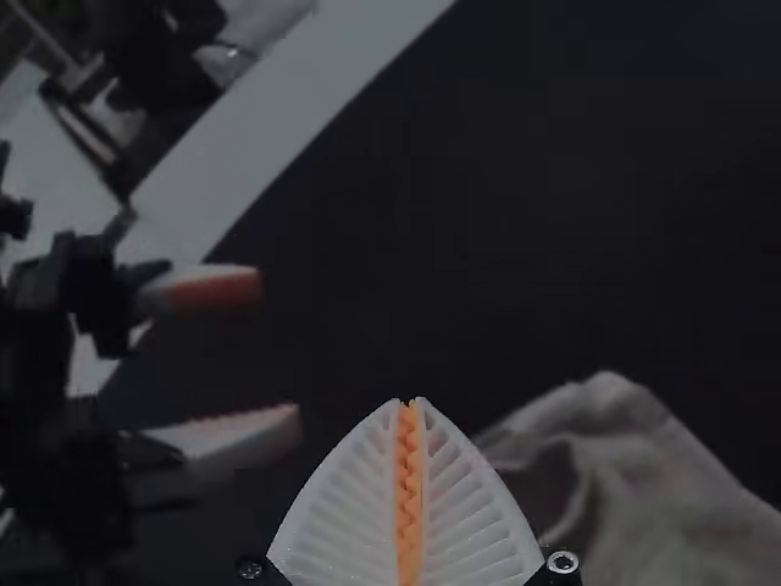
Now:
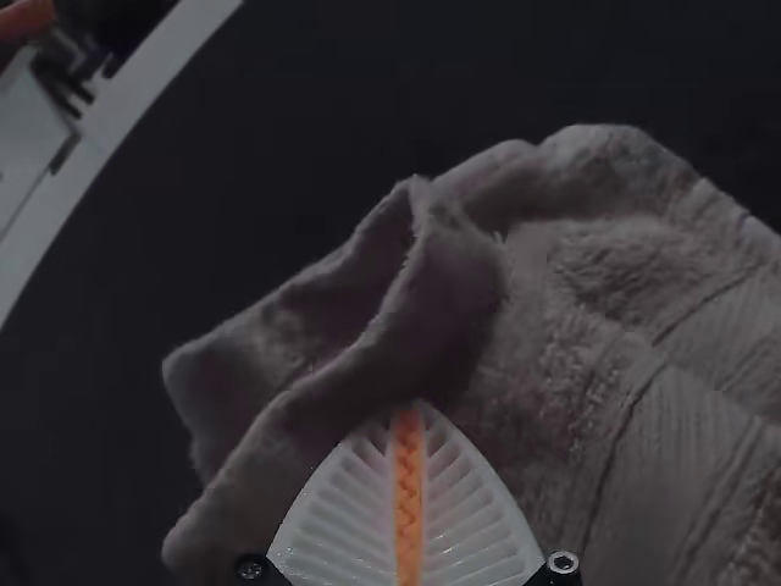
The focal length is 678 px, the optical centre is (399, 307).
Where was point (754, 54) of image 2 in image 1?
[720, 306]
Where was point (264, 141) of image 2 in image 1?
[359, 301]
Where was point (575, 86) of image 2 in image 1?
[600, 315]
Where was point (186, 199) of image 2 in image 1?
[290, 336]
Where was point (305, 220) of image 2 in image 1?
[407, 382]
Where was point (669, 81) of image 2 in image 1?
[661, 322]
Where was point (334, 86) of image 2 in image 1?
[417, 266]
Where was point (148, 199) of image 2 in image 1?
[248, 324]
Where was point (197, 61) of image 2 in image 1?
[271, 189]
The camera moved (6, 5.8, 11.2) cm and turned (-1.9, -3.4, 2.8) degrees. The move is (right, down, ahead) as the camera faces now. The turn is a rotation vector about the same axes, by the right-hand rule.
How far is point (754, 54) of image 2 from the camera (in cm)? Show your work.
Same point in image 1: (720, 306)
Lens distortion: too large to triangulate
Estimated depth ≈ 15.8 cm
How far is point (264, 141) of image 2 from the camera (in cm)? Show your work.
Same point in image 1: (359, 301)
Lens distortion: too large to triangulate
Estimated depth ≈ 28.6 cm
